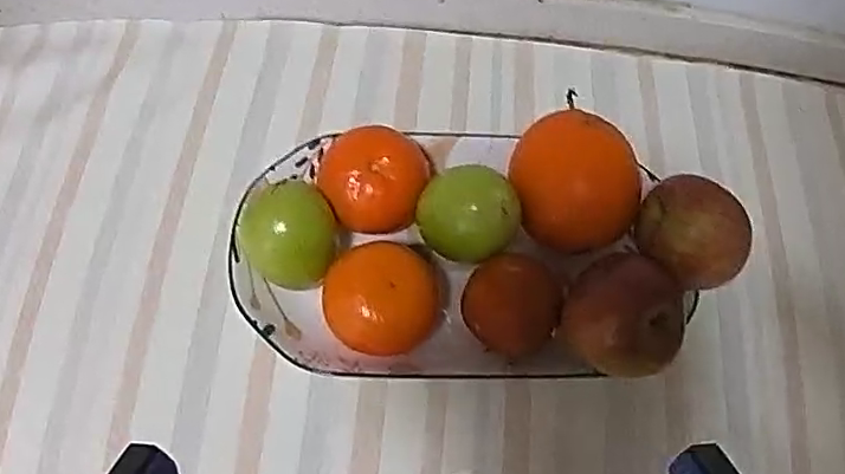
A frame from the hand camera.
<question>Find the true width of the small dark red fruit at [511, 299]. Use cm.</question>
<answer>roughly 5.2cm</answer>
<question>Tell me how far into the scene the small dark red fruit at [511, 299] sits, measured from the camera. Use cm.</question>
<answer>The camera is 37.4cm from the small dark red fruit at [511, 299].</answer>
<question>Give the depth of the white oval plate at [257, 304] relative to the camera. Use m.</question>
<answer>It's about 0.405m away.</answer>
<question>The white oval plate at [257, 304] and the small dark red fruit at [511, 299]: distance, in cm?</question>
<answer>That's roughly 14.3cm.</answer>
